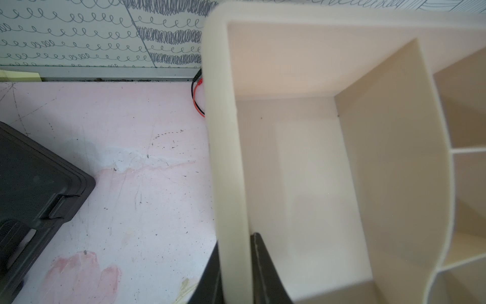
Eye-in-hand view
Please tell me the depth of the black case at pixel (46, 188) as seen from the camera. 22.5cm
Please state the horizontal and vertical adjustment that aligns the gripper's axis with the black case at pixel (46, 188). Left 25.6cm, down 5.8cm
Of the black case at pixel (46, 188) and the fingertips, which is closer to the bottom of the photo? The fingertips
